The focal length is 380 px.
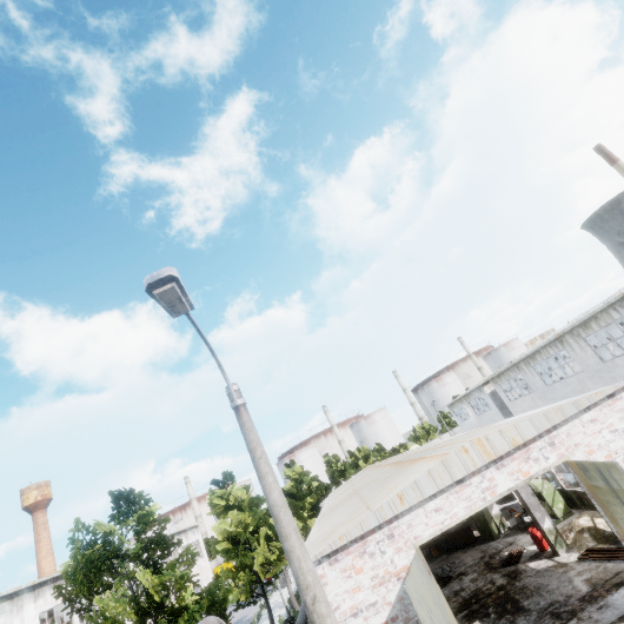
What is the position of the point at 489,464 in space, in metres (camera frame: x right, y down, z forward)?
(5.72, 4.92, 12.33)

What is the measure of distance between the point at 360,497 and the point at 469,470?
8006 millimetres

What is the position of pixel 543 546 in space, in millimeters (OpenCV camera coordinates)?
(10159, 10316, 16906)

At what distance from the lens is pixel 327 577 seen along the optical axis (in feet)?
37.6

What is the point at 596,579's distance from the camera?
514 inches

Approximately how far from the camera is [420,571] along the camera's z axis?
10.6 metres

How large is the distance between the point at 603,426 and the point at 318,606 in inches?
462

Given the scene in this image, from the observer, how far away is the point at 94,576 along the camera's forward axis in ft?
33.9

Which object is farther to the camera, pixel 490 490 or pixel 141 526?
pixel 490 490

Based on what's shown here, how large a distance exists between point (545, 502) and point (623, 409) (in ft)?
29.2

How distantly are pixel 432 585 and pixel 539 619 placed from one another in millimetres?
5069

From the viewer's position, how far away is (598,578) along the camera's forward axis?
1307 cm

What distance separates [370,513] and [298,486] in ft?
141

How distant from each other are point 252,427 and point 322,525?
47.1ft

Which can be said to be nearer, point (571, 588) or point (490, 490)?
point (490, 490)

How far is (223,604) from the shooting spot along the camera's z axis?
11589mm

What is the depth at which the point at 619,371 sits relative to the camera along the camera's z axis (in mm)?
25782

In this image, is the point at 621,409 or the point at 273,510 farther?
the point at 621,409

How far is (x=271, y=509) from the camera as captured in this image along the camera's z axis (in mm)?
6197

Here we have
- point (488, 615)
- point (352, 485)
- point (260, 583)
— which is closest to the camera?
point (488, 615)

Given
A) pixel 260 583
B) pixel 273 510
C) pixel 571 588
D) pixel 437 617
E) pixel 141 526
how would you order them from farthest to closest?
pixel 260 583, pixel 571 588, pixel 141 526, pixel 437 617, pixel 273 510

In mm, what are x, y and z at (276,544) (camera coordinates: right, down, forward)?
(-2062, 13338, 22026)

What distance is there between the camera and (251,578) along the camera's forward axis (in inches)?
878
